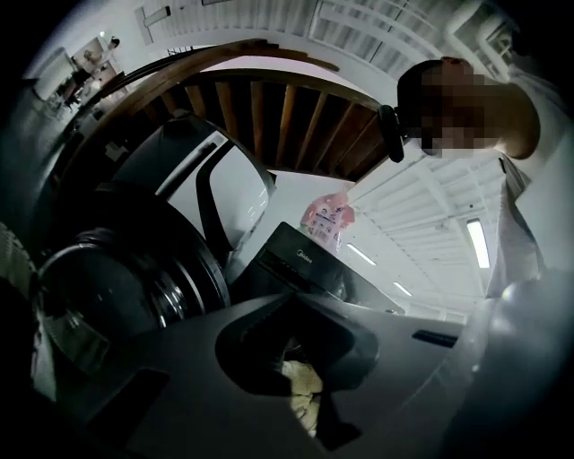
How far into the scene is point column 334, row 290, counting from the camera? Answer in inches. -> Its depth is about 13.2 in.
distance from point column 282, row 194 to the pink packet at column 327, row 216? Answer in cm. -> Approximately 154.8 cm.
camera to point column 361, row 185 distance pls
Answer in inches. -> Depth: 77.3 in.
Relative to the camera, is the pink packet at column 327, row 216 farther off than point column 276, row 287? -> yes
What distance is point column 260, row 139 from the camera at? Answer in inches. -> 54.1 in, roughly.
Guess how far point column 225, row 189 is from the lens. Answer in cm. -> Looks like 47.0 cm.
